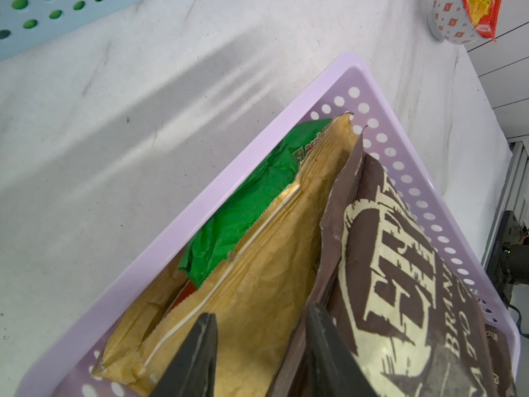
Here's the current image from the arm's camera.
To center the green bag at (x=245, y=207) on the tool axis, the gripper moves 0.001 m to the left and 0.011 m up.
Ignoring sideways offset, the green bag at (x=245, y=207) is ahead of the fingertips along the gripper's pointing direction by 0.062 m.
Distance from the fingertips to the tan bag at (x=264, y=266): 0.032 m.
